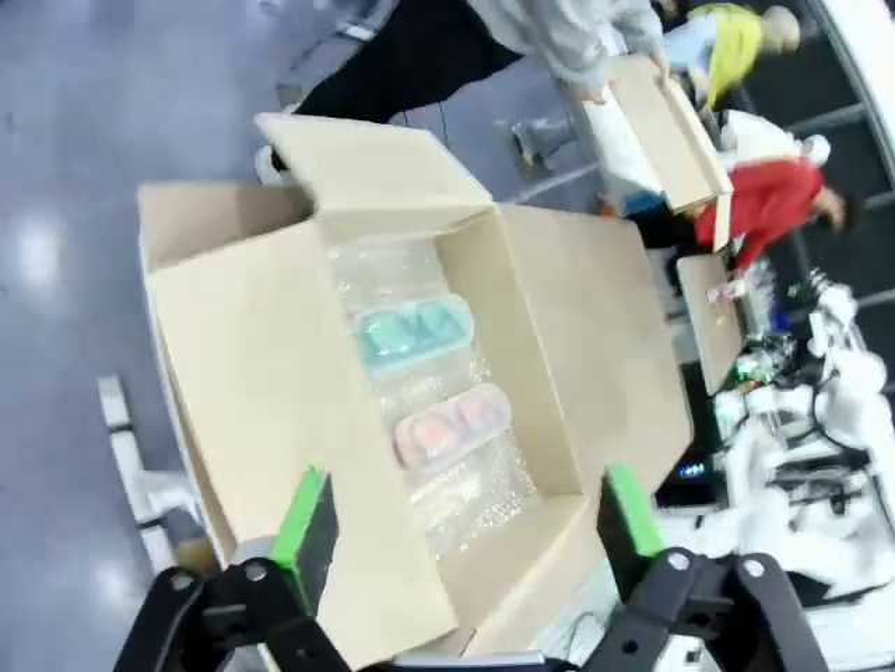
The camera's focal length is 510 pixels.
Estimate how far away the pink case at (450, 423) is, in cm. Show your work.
Real size ~ 6.6 cm
Edges: (441, 402), (464, 454)
Apparent size = sqrt((464 - 441)**2 + (454 - 402)**2) = 57 px
Depth = focal length * real size / apparent size = 510 * 6.6 / 57 = 59.1 cm
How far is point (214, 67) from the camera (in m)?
1.378
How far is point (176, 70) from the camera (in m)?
1.271
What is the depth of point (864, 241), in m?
3.454
